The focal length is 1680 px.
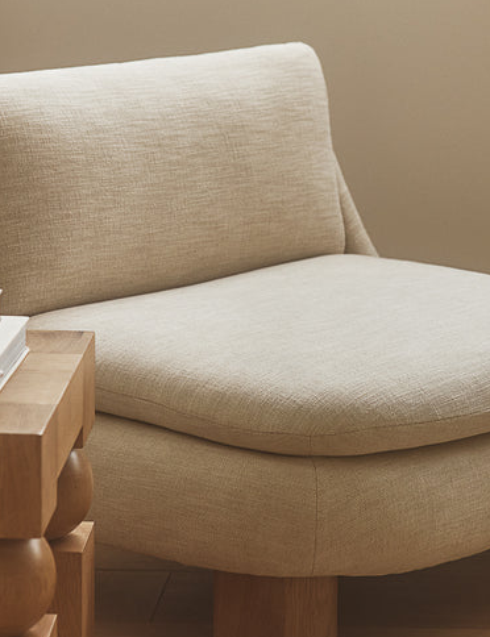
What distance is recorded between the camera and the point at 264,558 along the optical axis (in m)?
2.04

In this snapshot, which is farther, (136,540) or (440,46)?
(440,46)

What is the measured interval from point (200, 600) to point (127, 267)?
1.59 ft

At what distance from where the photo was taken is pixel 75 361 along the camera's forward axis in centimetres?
179

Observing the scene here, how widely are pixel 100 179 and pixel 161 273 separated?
17cm

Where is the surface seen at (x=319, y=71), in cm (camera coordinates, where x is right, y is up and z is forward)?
(12, 41, 276)

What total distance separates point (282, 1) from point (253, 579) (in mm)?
1437

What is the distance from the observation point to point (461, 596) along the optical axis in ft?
7.76

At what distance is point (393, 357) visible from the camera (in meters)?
2.12

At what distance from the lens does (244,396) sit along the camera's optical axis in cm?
204

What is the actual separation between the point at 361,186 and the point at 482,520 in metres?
1.27

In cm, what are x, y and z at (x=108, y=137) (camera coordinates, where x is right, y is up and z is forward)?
(-20, 26, 246)

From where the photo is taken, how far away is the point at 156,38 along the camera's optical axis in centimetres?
324

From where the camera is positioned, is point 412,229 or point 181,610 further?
point 412,229

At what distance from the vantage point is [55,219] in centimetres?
238

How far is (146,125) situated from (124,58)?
78 cm

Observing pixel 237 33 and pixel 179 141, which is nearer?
pixel 179 141

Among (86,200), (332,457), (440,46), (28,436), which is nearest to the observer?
(28,436)

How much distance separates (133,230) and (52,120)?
7.7 inches

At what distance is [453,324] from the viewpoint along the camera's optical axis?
2.26 m

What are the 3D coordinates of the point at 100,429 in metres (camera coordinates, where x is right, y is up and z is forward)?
(-0.18, -0.14, 2.18)

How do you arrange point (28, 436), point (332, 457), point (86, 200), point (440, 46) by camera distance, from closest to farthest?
point (28, 436)
point (332, 457)
point (86, 200)
point (440, 46)

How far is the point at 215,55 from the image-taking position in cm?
271
